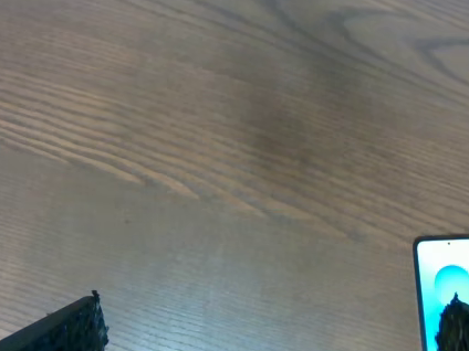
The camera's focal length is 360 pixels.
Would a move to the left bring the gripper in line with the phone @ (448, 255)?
No.
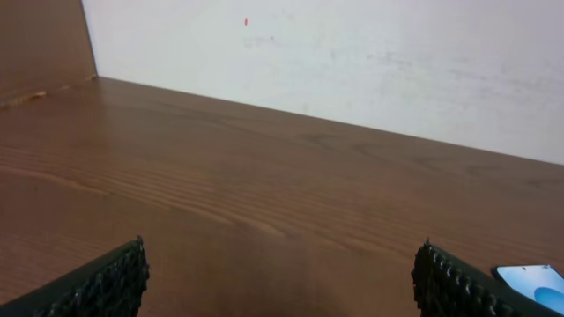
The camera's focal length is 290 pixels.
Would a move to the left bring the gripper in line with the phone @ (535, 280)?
No.
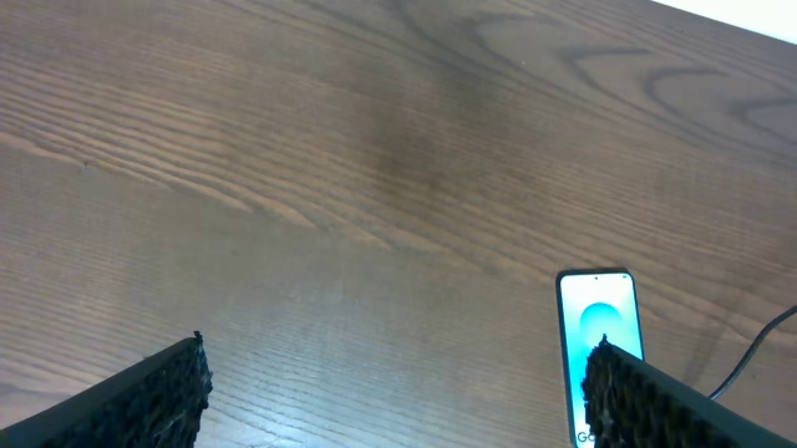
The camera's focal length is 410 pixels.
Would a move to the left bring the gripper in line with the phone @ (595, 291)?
No.
